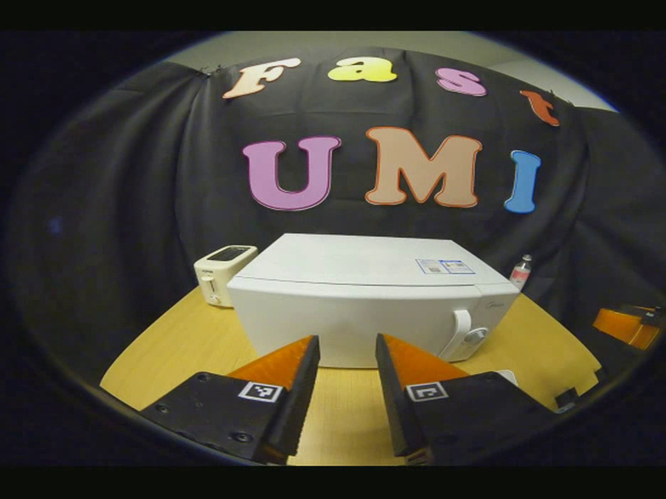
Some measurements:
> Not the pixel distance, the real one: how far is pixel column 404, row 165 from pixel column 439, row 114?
About 10.2 inches
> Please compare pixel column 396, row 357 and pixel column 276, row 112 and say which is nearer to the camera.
Pixel column 396, row 357
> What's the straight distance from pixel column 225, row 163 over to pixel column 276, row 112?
About 10.0 inches
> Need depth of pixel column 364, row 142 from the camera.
About 23.3 inches
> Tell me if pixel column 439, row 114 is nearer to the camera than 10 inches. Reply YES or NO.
NO
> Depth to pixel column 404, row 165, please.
About 23.4 inches
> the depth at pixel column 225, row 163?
About 25.7 inches
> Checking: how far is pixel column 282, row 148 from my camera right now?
About 24.7 inches
